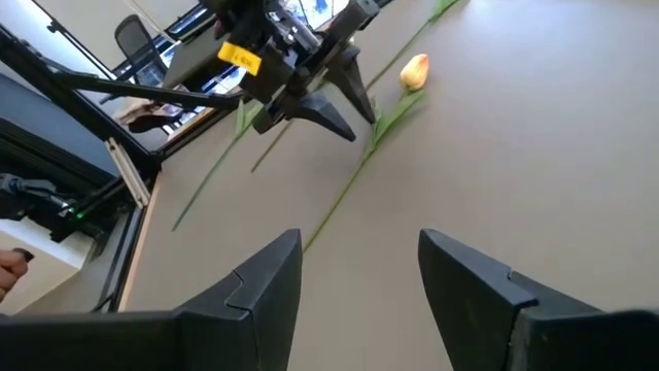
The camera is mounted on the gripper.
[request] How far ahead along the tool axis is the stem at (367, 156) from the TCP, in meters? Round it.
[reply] Close to 0.27 meters.
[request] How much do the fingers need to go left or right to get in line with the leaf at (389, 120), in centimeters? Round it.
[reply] It comes to 5 centimeters right.
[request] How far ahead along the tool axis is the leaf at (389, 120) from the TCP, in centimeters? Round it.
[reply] 30 centimeters.
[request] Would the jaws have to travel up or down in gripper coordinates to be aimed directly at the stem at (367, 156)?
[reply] It's down in the gripper's frame.
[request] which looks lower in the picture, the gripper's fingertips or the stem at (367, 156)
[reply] In the picture, the gripper's fingertips appear lower than the stem at (367, 156).
